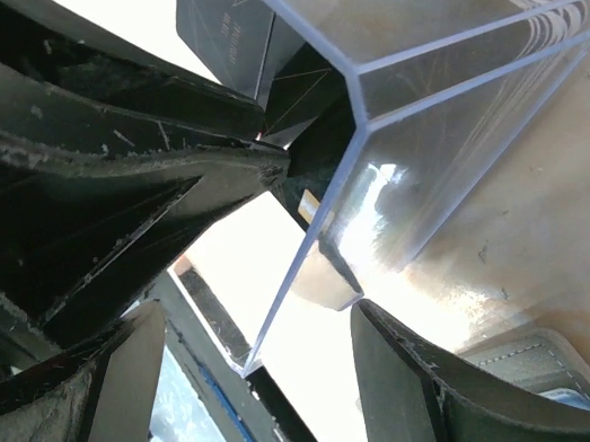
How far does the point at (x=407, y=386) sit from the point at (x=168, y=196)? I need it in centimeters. 6.4 centimeters
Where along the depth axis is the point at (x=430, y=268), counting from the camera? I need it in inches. 5.8 inches
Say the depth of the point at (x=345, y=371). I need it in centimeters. 21.0 centimeters
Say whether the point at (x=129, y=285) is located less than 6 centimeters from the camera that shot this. no
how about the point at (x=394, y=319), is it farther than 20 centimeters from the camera no
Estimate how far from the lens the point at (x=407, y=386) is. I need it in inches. 3.6 inches
